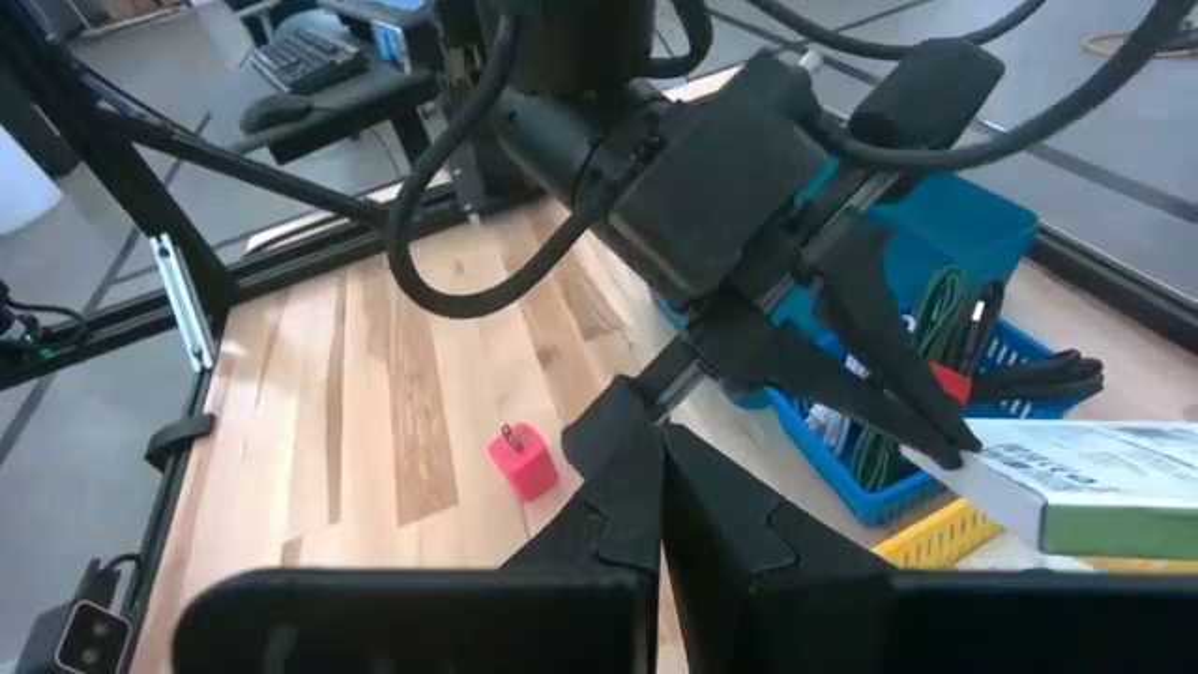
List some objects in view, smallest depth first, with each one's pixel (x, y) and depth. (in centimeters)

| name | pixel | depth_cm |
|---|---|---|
| yellow plastic basket | [944, 538] | 30.7 |
| black cable | [1067, 375] | 32.3 |
| blue plastic basket | [1009, 345] | 37.1 |
| red power adapter | [523, 457] | 40.8 |
| black cable | [102, 87] | 57.4 |
| black computer mouse | [270, 111] | 98.3 |
| black keyboard | [300, 62] | 111.6 |

